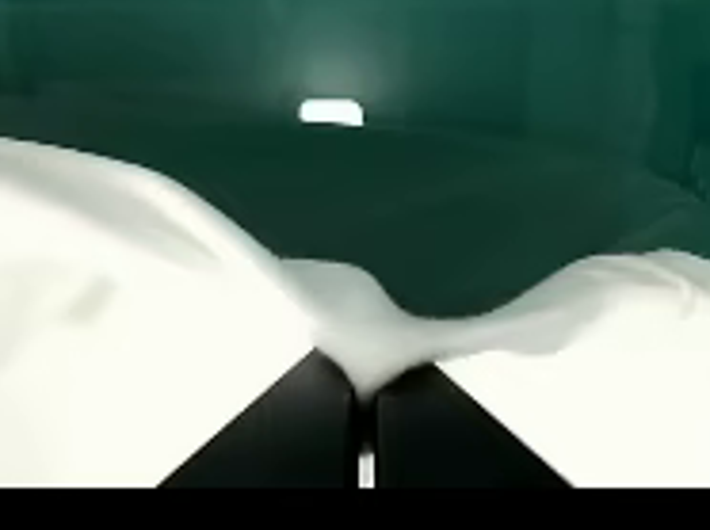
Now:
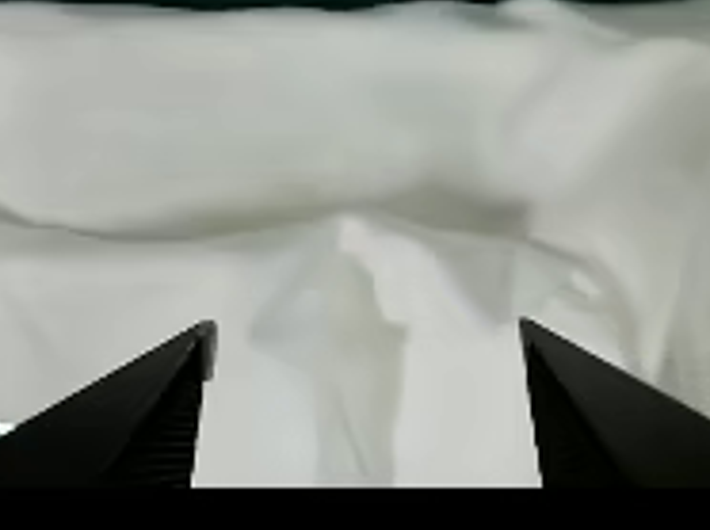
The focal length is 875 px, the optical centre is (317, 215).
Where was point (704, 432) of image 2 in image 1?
on the gripper
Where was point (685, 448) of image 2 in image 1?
on the gripper
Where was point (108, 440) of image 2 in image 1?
on the gripper
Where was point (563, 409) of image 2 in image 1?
on the gripper
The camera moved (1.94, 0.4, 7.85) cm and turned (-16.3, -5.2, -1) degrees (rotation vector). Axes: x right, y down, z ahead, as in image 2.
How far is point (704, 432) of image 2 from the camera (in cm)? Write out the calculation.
Match in image 1: it moves with the camera, so can't triangulate
Depth ≈ 12.3 cm
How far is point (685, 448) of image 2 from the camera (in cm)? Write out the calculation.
Match in image 1: it moves with the camera, so can't triangulate
Depth ≈ 11.8 cm
